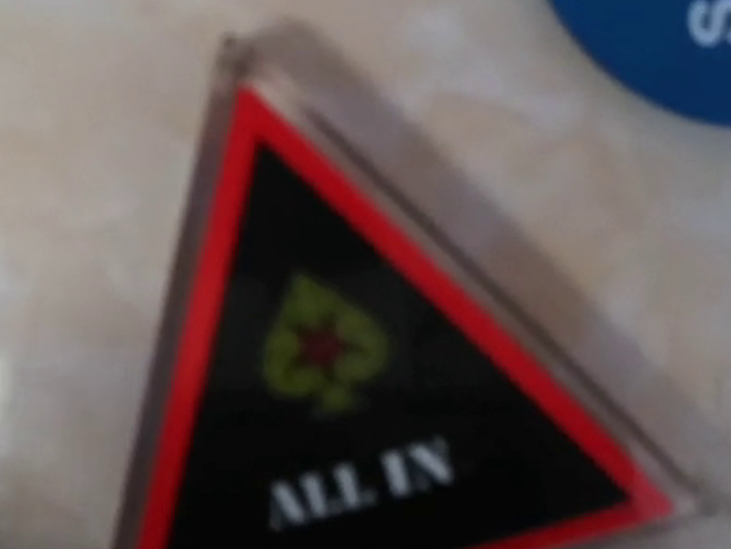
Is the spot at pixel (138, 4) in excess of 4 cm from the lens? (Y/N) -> Y.
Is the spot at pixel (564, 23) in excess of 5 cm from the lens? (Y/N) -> Y.
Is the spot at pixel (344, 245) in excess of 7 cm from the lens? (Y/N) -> Y.
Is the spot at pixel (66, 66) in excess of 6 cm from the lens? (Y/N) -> Y.
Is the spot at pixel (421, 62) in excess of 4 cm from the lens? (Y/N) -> Y.
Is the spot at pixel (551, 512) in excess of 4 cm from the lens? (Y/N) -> Y.
